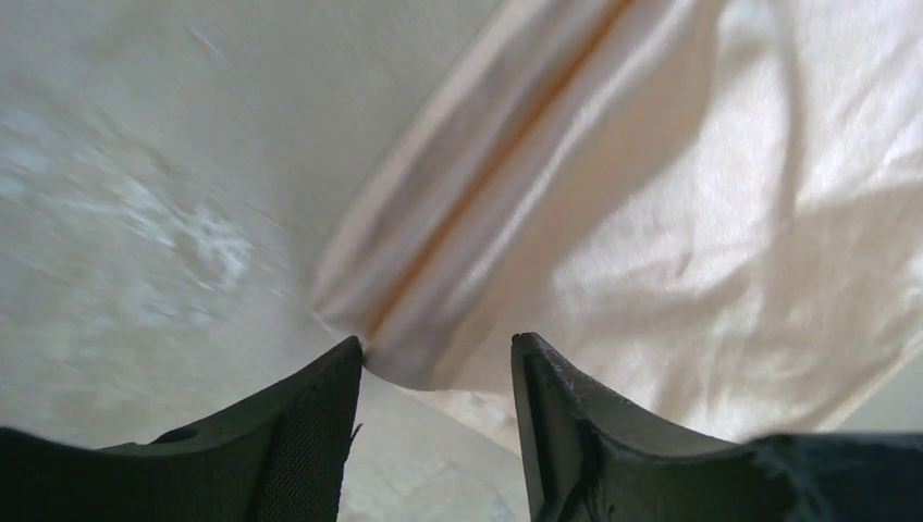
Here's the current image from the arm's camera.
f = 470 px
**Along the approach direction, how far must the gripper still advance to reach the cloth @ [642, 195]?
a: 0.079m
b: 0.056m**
b: 0.056m

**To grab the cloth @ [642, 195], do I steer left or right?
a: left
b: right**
b: right

